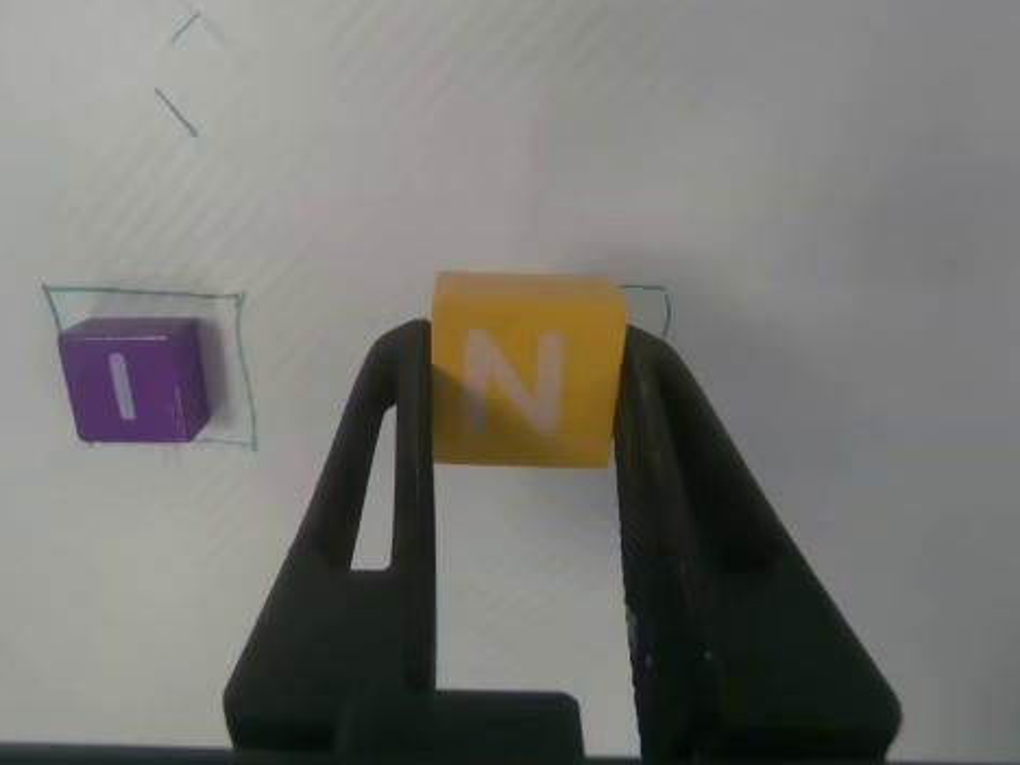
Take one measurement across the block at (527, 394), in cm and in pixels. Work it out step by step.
True span ≈ 3.2 cm
Endpoints: (526, 465), (530, 276)
Span in pixels = √((530 - 526)² + (465 - 276)²) = 189 px
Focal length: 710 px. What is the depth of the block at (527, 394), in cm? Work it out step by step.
Depth = focal length · true span / span in pixels = 710 · 3.2 / 189 = 12.0 cm
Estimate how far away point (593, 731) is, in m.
0.23
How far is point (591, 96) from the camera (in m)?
0.16
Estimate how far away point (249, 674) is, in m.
0.07
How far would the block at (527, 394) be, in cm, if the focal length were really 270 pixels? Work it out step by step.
Depth = focal length · true span / span in pixels = 270 · 3.2 / 189 = 4.6 cm
